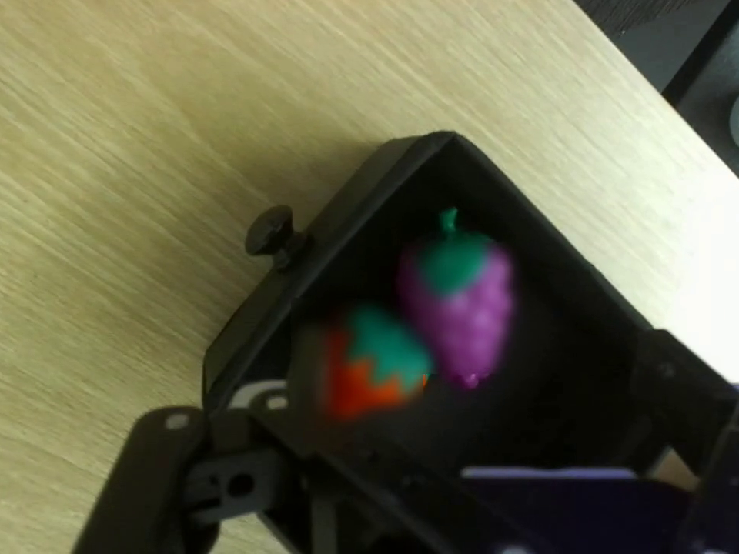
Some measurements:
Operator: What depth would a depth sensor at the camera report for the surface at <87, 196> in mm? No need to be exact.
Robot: roughly 231 mm
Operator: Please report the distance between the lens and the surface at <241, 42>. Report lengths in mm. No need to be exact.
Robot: roughly 235 mm
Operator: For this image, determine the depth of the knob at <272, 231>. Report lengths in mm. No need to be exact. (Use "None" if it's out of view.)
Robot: roughly 205 mm
